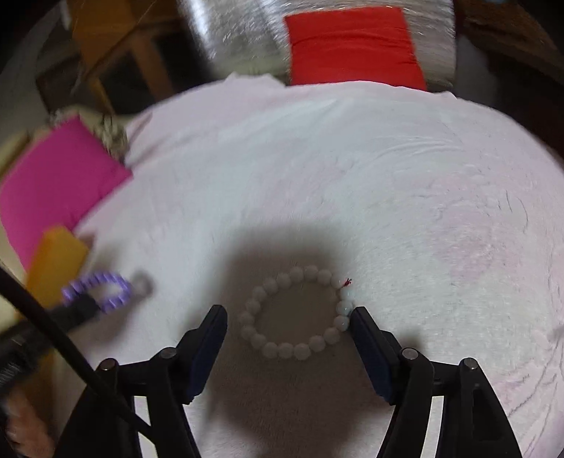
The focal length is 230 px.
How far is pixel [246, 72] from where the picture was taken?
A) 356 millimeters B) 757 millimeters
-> B)
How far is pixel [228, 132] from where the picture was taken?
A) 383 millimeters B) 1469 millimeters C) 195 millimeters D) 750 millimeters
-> A)
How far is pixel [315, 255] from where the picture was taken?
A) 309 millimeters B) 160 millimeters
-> B)
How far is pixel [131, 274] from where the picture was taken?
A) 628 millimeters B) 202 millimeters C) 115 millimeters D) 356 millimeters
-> B)
